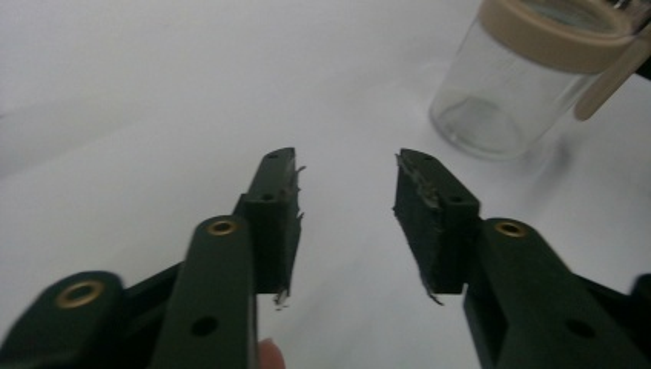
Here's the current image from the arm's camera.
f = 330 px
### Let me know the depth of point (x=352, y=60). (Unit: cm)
The estimated depth of point (x=352, y=60) from the camera is 29.0 cm.

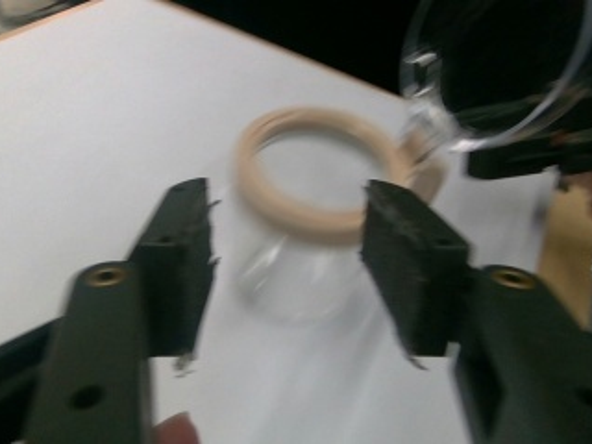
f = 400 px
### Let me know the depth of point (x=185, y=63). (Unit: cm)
The estimated depth of point (x=185, y=63) from the camera is 38.8 cm.

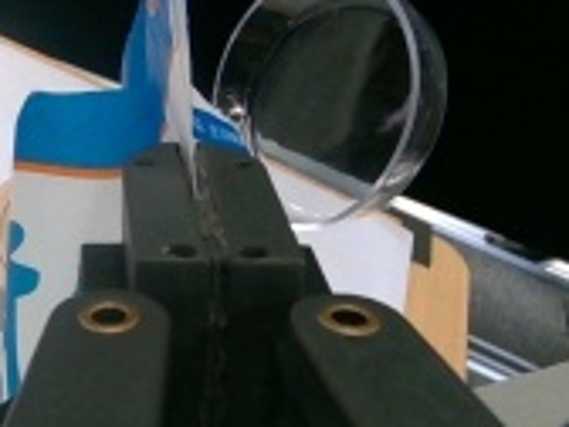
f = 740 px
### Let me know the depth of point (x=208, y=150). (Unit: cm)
The estimated depth of point (x=208, y=150) from the camera is 12.9 cm.

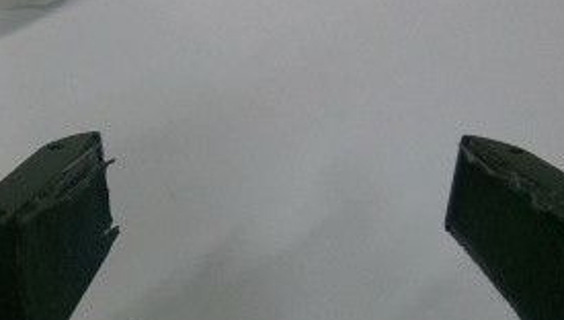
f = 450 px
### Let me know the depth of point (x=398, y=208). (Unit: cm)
The estimated depth of point (x=398, y=208) from the camera is 15.4 cm.

